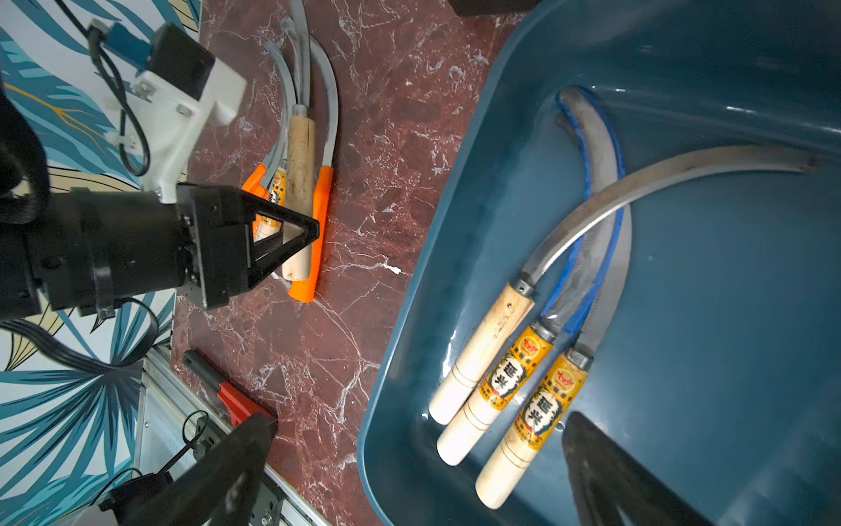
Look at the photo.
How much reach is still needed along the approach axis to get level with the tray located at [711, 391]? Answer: Approximately 0.069 m.
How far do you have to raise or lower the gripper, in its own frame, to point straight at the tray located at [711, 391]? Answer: Down by 0.063 m.
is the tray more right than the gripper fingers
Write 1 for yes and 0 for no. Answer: 1
